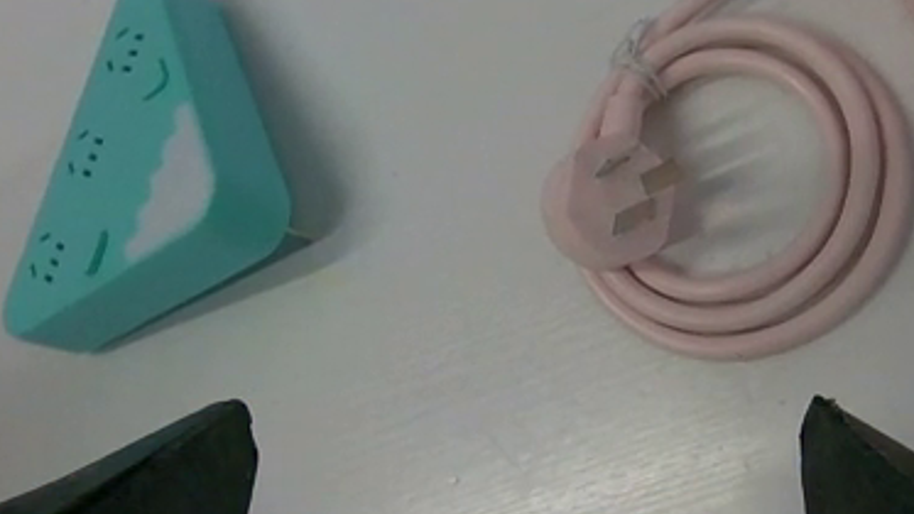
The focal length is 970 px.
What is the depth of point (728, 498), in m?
0.271
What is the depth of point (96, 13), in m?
0.426
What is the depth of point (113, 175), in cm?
34.6
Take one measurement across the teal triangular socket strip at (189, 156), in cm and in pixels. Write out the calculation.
Real size ~ 12.0 cm
Opposite edges: (122, 338), (232, 42)
Apparent size = sqrt((232 - 122)**2 + (338 - 42)**2) = 316 px
